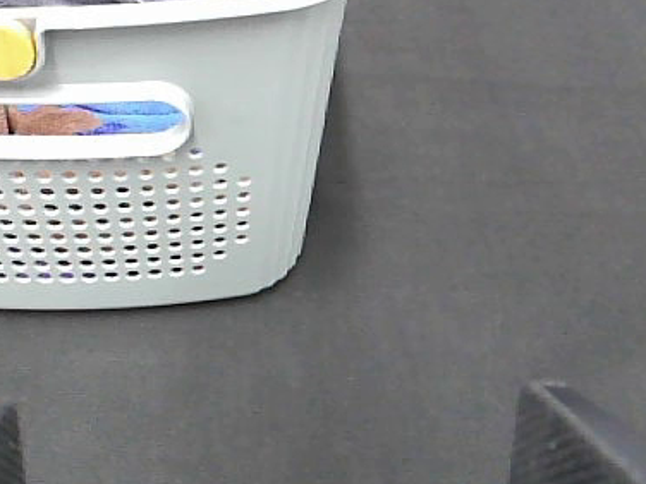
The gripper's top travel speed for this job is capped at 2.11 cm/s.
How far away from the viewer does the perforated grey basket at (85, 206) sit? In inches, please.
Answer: 14.2 inches
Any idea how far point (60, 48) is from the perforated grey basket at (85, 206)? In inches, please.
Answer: 3.6 inches
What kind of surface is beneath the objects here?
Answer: It is a plain, dark grey surface that looks like fabric.
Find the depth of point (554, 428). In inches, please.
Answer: 4.3 inches
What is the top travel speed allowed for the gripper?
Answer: The gripper's top travel speed is 2.11 cm/s.
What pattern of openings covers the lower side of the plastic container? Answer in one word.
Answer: Holes
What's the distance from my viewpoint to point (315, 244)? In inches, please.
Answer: 18.5 inches
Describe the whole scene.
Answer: A light grey plastic basket with a white rim and a yellow piece on it sits at the upper left, with blue and brown material showing through its handle opening. The rest of the dark grey surface is mostly empty. Dark ridged gripper tips show at the lower left and lower right edges.
